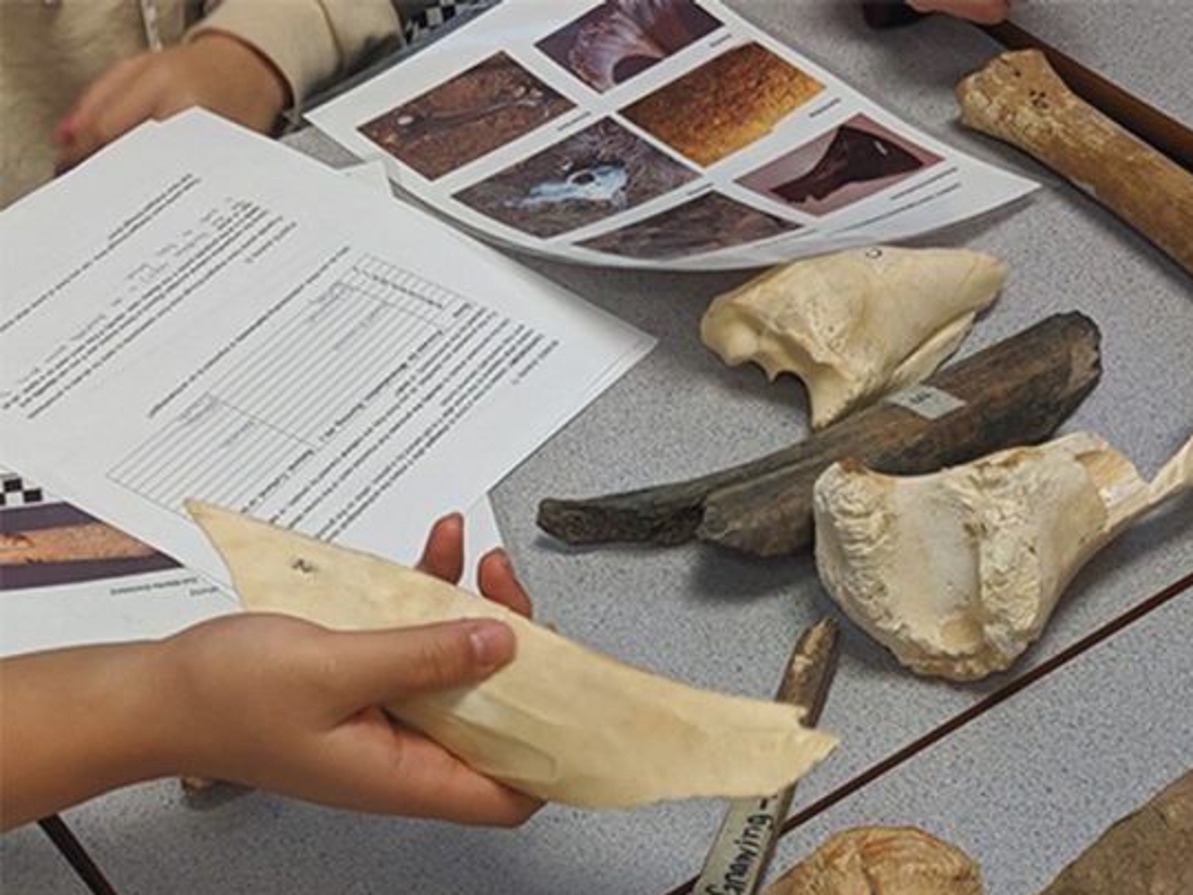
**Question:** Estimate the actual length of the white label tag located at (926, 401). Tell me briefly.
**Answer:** 3.4 cm or so.

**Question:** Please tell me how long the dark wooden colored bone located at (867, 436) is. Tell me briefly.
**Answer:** That's around 23.4 cm.

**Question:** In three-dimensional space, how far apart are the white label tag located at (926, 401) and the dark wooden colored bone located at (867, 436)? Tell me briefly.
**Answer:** Straight line: 3.5 cm.

